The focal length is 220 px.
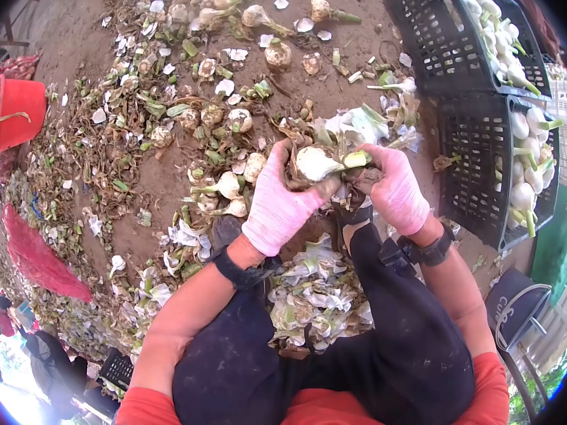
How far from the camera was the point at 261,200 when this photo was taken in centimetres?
23.8

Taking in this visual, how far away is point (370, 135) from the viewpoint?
39.2 cm

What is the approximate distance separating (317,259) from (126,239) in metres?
0.536

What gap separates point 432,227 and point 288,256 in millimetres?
355

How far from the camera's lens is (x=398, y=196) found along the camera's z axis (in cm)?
20.8

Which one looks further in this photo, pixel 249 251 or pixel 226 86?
pixel 226 86

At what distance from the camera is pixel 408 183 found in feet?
0.683

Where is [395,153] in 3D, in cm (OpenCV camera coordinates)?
(12.6, -6.5, 21.4)

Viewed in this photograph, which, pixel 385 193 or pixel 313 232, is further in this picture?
pixel 313 232

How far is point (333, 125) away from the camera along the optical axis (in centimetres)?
38.9

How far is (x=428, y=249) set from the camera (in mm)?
214

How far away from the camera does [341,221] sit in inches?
16.81

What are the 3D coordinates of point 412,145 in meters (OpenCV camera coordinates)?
(0.291, -0.148, 0.412)

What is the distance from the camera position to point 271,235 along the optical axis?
233mm

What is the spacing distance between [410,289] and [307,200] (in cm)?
17.1

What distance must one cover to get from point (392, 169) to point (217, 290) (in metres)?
0.248

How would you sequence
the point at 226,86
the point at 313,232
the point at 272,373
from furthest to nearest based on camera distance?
the point at 313,232 > the point at 226,86 > the point at 272,373

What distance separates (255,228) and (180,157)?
311 millimetres

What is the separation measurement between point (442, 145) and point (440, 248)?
35.4 centimetres

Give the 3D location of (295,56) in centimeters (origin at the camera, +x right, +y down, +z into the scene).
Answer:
(2.8, -31.3, 35.4)

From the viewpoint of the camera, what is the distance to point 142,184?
455 mm

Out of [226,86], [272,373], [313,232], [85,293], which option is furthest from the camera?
[85,293]

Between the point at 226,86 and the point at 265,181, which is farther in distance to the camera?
the point at 226,86
